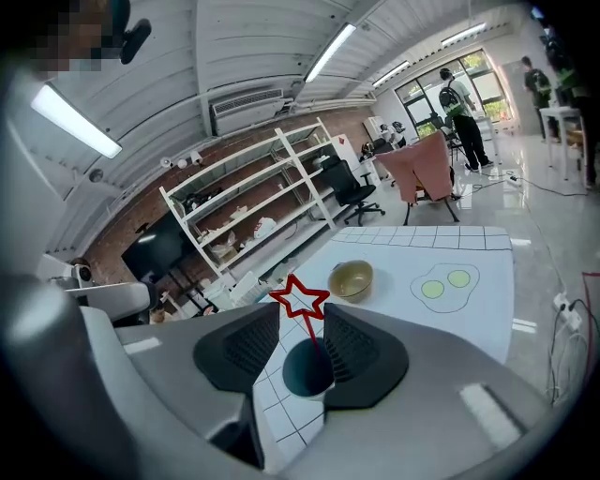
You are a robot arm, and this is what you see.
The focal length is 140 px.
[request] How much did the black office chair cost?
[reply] The photo doesn't show the chair's price, so I can't tell.
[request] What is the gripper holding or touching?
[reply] Apparently a stick with a red star outline
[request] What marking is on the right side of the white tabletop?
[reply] It has an outlined rounded shape with two green circles inside it.
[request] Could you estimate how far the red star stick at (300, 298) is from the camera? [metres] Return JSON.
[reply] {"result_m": 0.44}
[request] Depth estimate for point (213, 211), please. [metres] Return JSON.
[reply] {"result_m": 2.25}
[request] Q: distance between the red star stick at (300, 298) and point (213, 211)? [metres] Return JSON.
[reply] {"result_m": 2.47}
